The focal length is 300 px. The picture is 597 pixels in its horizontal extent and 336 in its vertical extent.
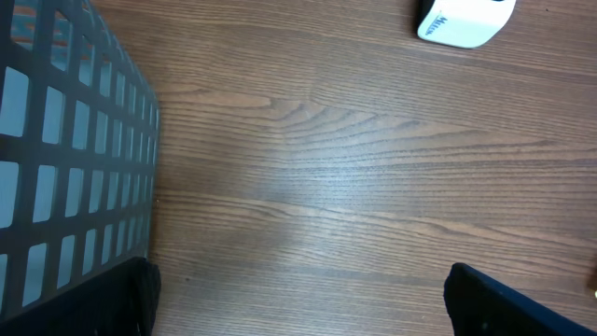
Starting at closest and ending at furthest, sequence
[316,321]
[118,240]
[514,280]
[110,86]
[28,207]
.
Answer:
1. [28,207]
2. [110,86]
3. [118,240]
4. [316,321]
5. [514,280]

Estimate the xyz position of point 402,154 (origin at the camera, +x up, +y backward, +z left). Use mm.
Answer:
(18, -375, -127)

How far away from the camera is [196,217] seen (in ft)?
1.142

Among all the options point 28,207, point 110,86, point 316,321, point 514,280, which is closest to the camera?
point 28,207

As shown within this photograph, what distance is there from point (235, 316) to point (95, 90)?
0.277 m

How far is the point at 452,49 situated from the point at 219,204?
0.354m

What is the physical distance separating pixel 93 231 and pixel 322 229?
0.770ft

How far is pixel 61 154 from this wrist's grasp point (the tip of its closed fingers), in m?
0.136

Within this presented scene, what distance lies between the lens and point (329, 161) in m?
0.366

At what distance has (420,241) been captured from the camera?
1.214ft

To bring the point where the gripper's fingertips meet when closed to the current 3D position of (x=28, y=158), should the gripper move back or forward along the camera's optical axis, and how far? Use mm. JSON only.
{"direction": "forward", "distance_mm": 32}

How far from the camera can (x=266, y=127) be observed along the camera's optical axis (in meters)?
0.362

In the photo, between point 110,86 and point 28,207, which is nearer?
point 28,207

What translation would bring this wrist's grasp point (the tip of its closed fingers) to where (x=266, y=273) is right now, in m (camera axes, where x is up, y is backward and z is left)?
(-0.088, -0.256, 0.037)

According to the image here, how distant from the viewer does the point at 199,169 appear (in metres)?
0.352

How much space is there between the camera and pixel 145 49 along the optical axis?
0.355 m

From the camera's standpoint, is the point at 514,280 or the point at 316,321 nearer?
the point at 316,321

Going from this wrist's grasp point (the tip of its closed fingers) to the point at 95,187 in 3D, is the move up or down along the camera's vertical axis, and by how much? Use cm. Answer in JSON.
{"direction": "up", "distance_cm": 2.3}

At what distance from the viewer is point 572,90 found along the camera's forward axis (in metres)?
0.401

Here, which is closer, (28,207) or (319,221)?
(28,207)

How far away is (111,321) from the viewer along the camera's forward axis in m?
0.078

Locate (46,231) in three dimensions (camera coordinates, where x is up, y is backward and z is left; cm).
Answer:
(-2.9, -14.1, 11.9)

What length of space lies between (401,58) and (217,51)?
22.8 centimetres

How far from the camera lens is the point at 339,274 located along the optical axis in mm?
359

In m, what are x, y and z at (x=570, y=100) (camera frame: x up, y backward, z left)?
(0.092, -0.400, -0.362)

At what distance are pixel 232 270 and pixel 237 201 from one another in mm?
79

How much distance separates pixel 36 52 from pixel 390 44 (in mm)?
358
